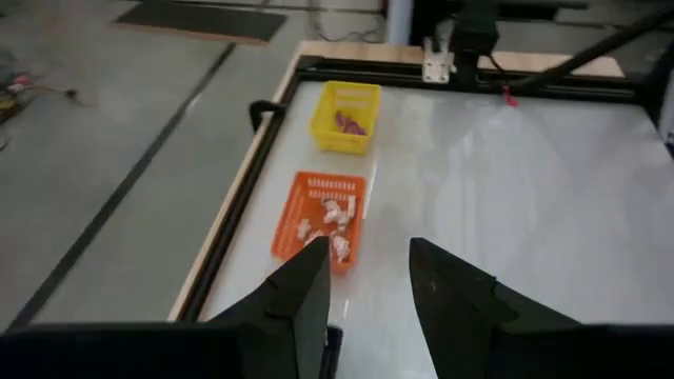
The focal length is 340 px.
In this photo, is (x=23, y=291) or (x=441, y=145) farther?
(x=23, y=291)

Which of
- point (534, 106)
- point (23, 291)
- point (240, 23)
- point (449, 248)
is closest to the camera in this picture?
point (449, 248)

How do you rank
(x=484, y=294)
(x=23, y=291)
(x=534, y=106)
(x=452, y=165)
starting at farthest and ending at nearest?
(x=23, y=291)
(x=534, y=106)
(x=452, y=165)
(x=484, y=294)

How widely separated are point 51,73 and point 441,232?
308.8 centimetres

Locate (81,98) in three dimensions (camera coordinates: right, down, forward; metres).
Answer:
(-1.717, -0.629, 2.242)

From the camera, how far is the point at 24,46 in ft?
8.74

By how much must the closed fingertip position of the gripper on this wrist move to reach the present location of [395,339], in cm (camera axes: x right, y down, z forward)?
(6.1, 16.8, 32.5)

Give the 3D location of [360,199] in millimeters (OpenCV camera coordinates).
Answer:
(33, 10, 541)

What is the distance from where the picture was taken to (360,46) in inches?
34.21

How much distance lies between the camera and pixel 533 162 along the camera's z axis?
60.4 cm

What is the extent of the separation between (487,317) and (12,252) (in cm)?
214.5

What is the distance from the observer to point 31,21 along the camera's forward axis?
2921 millimetres

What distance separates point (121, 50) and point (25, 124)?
2.909 feet

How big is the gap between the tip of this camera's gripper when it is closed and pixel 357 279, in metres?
0.39

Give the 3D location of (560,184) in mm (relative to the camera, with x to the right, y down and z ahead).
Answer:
(372, -14, 570)

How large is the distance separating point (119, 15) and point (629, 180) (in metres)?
3.72

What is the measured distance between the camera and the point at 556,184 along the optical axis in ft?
1.87

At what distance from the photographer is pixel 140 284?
4.632ft

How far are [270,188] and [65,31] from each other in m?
3.36

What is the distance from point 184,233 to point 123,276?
29.5 cm

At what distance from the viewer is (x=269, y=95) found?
85.55 inches

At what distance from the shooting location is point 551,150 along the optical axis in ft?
2.03

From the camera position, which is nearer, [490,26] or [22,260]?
[490,26]

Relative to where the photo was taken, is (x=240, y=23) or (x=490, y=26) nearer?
(x=490, y=26)

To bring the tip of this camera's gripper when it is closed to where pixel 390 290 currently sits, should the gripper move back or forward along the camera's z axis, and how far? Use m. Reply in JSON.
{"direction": "forward", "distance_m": 0.365}

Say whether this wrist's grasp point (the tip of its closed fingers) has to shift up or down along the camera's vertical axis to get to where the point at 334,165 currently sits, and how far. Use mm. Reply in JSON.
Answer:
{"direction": "up", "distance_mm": 69}

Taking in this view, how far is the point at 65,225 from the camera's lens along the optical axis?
5.314 ft
